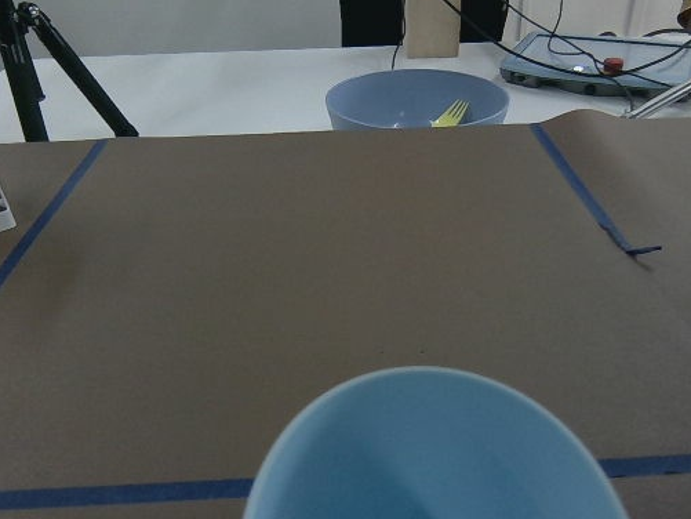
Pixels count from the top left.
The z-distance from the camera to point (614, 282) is 37.5 centimetres.
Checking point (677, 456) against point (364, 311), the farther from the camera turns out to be point (364, 311).
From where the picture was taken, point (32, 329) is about 36.6 centimetres away.
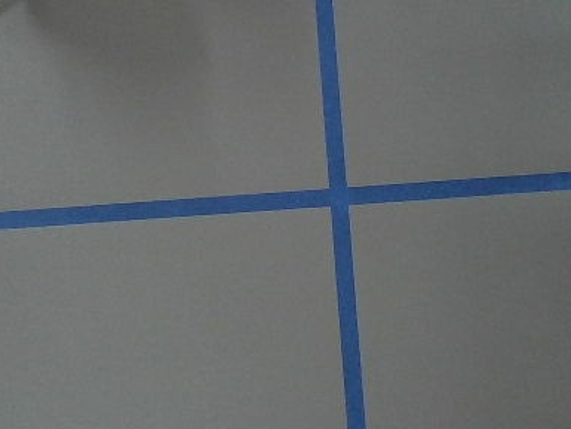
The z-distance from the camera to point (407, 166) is 38.6 centimetres.
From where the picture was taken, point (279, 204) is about 38.6 centimetres away.
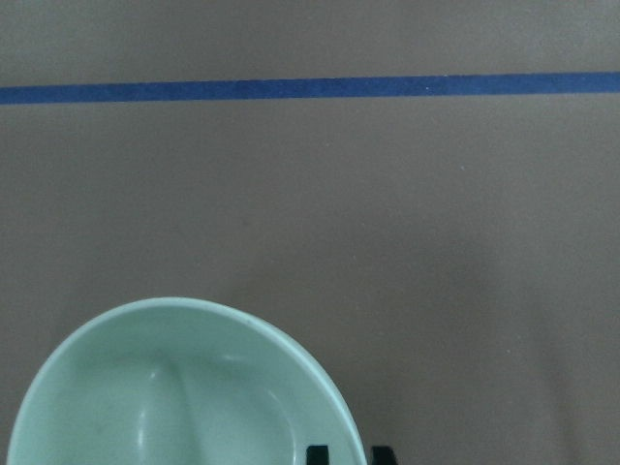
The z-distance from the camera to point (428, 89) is 21.0 centimetres.
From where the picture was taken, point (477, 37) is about 21.0 centimetres away.
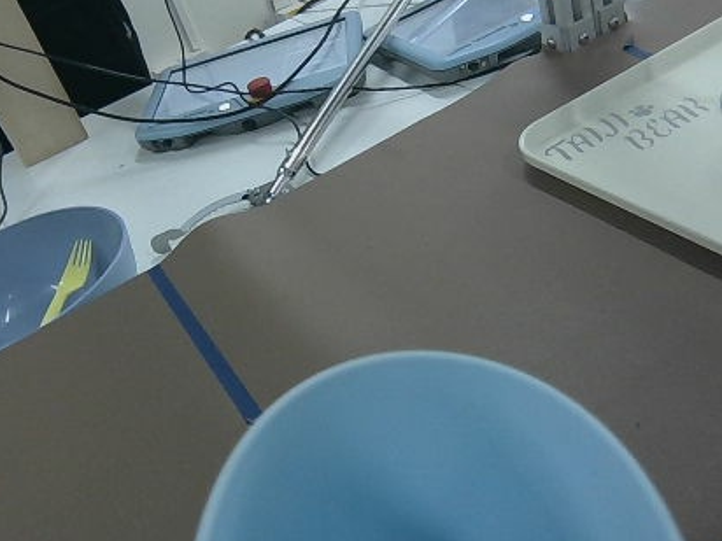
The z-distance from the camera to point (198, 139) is 99.3 centimetres.
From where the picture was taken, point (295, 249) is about 54.5 centimetres away.
